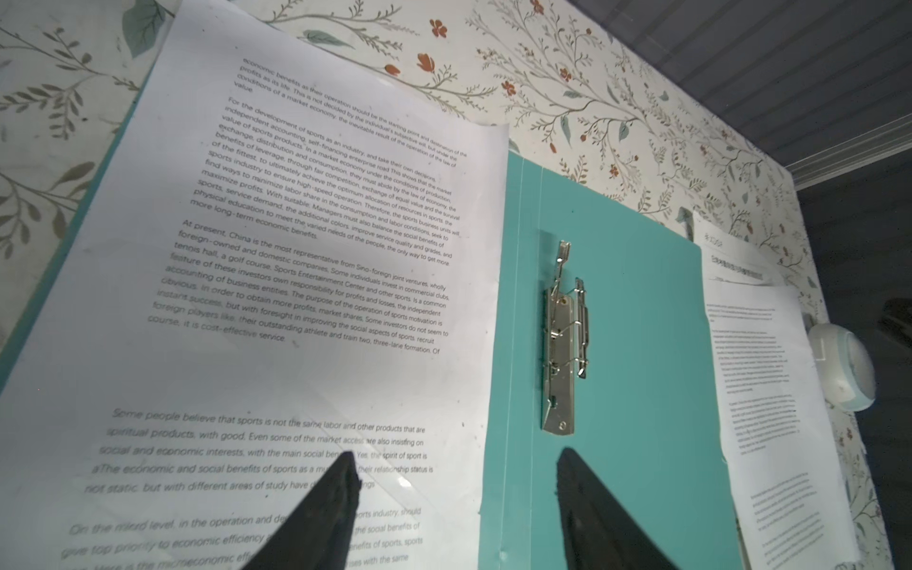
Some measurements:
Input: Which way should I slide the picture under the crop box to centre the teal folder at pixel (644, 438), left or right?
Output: left
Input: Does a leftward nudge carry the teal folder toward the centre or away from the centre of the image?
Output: toward the centre
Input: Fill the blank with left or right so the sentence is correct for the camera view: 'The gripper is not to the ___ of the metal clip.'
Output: right
